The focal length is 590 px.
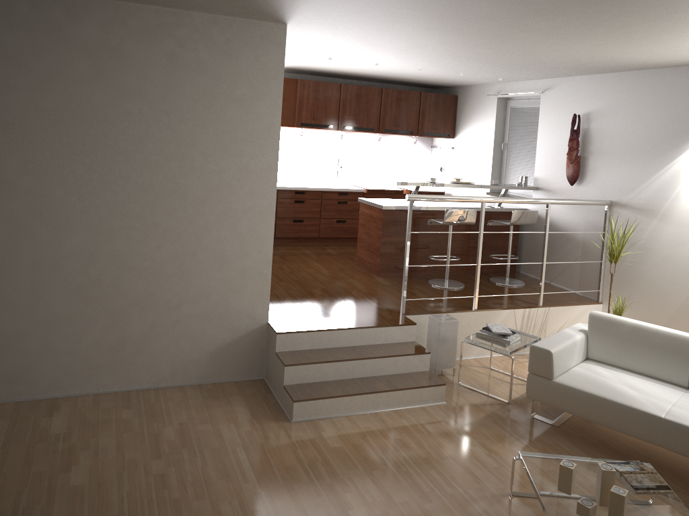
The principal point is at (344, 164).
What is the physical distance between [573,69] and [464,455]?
393 cm

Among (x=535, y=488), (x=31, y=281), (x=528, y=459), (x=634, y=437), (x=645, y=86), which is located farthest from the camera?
(x=645, y=86)

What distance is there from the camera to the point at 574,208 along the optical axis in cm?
643

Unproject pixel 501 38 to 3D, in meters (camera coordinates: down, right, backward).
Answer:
(-0.97, 1.21, -4.54)

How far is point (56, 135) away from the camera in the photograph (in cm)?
402

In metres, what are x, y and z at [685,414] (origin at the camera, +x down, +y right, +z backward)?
(1.55, 2.10, -3.64)

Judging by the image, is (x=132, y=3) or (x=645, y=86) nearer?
(x=132, y=3)

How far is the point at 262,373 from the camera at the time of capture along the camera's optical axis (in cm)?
469

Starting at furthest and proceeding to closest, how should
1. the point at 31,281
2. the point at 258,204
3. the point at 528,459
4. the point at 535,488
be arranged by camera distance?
the point at 258,204, the point at 31,281, the point at 528,459, the point at 535,488

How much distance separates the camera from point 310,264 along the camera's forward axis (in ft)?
22.5

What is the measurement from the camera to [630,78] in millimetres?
5818

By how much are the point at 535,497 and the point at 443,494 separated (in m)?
0.53

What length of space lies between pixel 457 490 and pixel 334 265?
12.0 ft

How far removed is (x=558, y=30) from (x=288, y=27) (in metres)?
2.03

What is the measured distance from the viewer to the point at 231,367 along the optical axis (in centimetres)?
459

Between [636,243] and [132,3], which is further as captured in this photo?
[636,243]

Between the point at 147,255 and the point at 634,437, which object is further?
the point at 147,255

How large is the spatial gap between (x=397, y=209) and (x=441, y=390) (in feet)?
7.76

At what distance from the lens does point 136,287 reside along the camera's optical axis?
4288 mm

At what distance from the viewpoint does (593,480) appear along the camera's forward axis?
3.10 metres

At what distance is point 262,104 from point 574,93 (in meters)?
3.74

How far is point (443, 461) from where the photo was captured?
144 inches

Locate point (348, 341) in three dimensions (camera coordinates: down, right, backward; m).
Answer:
(1.41, 0.03, -4.68)
